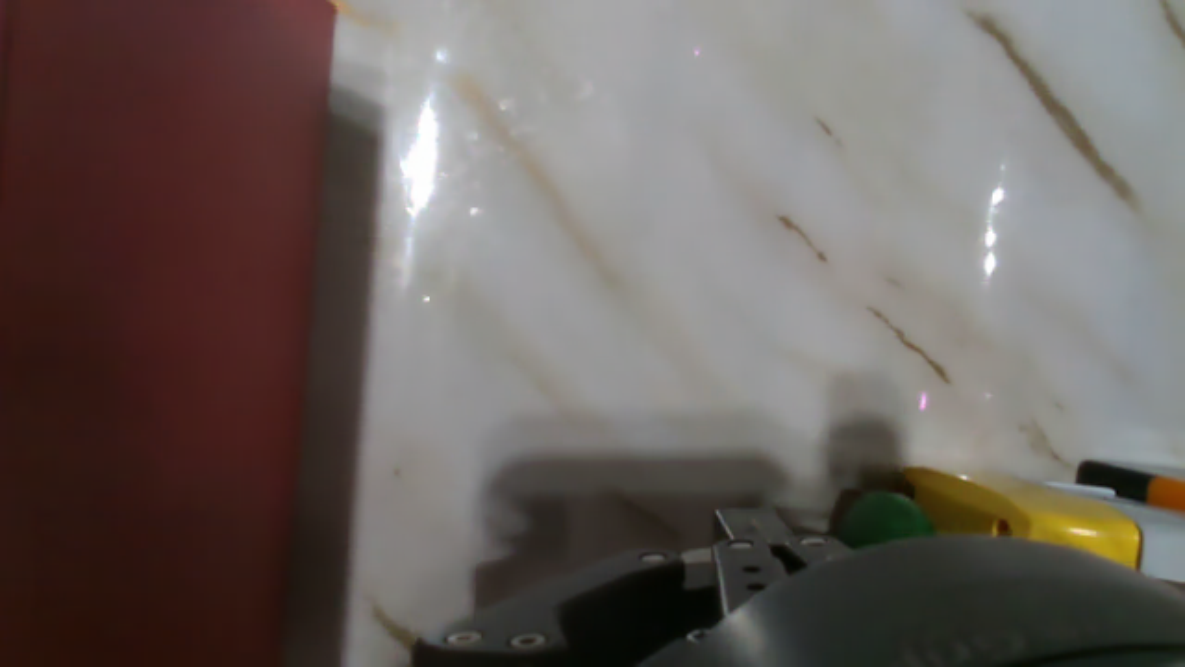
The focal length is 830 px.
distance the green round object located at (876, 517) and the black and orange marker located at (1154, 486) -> 8.8 centimeters
